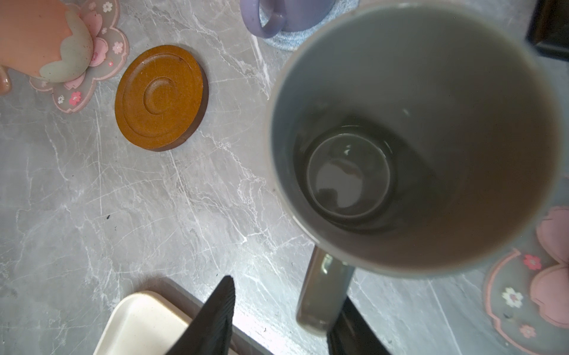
| the brown disc side relative to gripper (left/right) | Left. |
| remaining stroke from the jaw tips to the brown disc | 17 cm. |
